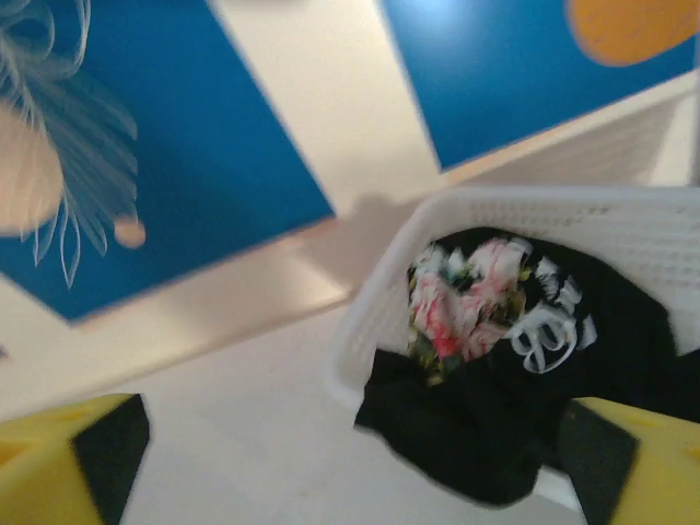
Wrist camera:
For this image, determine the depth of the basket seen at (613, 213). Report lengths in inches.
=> 15.0 inches
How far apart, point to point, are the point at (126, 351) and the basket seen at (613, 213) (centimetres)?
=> 64.9 centimetres
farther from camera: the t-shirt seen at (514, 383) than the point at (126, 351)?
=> no
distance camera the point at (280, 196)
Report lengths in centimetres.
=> 47.3 centimetres
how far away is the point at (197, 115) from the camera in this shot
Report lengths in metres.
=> 0.408 metres
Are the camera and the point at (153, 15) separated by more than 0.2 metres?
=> yes
